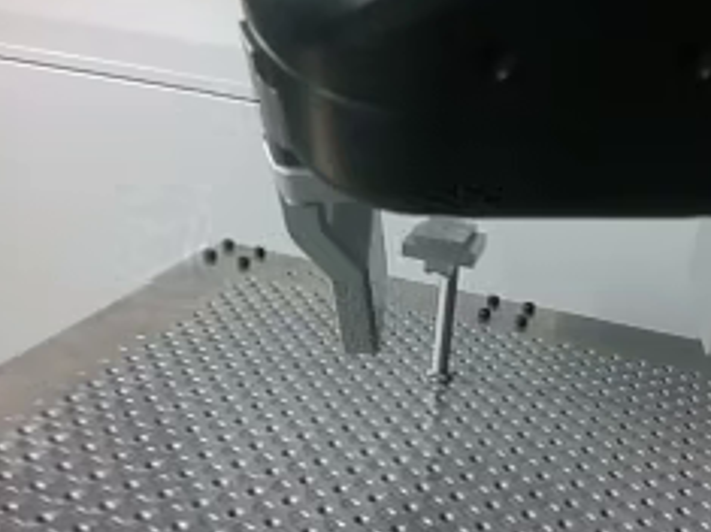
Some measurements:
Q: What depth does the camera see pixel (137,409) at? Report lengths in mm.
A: 565
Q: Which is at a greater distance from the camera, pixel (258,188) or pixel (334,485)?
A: pixel (258,188)
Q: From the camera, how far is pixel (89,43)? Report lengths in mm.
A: 1452
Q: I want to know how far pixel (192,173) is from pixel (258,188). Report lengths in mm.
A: 103
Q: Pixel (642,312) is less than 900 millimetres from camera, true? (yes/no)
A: No.
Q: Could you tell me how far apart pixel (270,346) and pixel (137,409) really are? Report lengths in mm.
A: 114
